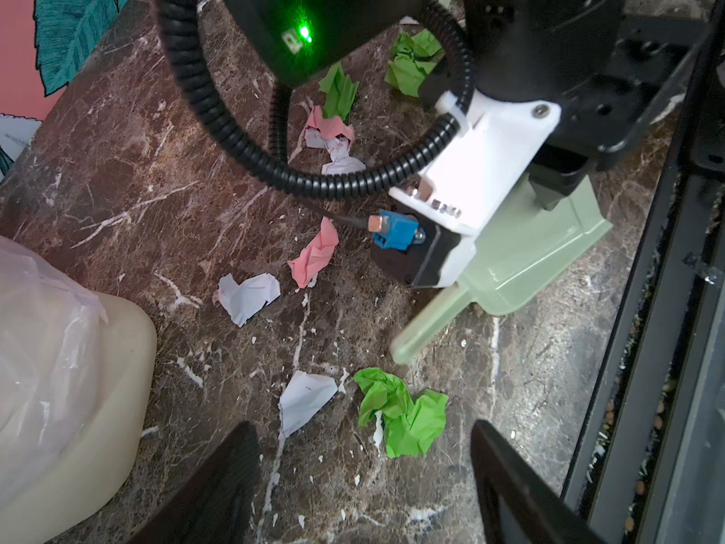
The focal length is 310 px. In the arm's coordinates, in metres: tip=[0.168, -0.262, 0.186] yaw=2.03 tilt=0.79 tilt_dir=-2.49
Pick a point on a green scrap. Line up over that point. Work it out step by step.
Green scrap: pixel (413, 422)
Where the gripper would land: (395, 393)
Offset right in the picture ≈ 0.013 m
Offset up in the picture ≈ -0.020 m
Picture right, in the arm's axes = (cos(yaw), sin(yaw)) = (cos(2.03), sin(2.03)) = (-0.443, 0.896)
Picture up, in the arm's axes = (-sin(yaw), cos(yaw)) = (-0.896, -0.443)
Move = offset right · picture right + offset up · picture up = 0.013 · (-0.443, 0.896) + (-0.020) · (-0.896, -0.443) = (0.012, 0.021) m
Target = tip + move = (0.168, -0.262) + (0.012, 0.021) = (0.180, -0.241) m
Distance to move = √(0.012² + 0.021²) = 0.024 m
Lined up already (within 0.02 m)? 0.024 ≥ 0.02, so no
